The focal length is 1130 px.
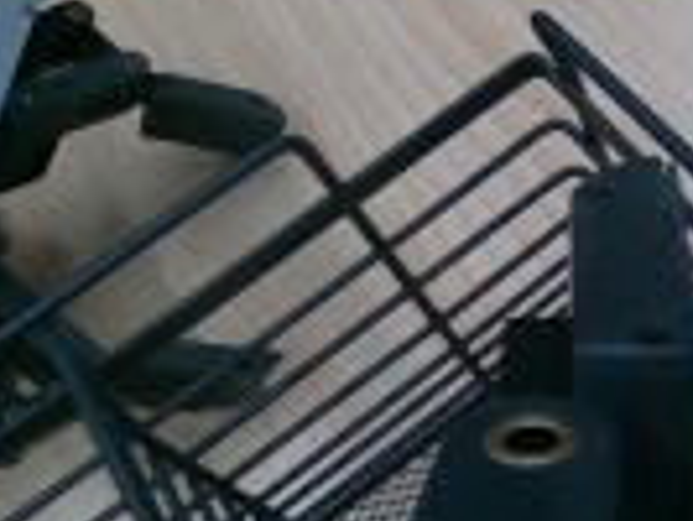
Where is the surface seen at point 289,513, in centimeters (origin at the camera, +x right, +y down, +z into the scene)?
(-1.3, 6.7, 31.5)

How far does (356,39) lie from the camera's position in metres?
0.385

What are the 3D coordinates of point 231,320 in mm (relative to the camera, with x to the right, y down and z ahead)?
(-32, 17, 357)

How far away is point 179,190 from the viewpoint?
381 mm

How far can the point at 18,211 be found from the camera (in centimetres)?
40.0

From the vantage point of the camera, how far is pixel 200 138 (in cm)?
35.8

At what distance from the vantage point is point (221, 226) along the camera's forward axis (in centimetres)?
37.6

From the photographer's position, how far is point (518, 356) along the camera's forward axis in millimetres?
89

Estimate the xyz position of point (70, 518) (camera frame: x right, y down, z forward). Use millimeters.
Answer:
(-73, 70, 338)

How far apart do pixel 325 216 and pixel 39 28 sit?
167 millimetres

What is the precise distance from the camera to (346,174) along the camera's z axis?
0.361 m

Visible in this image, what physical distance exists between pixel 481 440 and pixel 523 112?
0.284m

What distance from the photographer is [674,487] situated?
77 millimetres

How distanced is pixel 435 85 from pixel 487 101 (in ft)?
0.567

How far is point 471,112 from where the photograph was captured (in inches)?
7.61
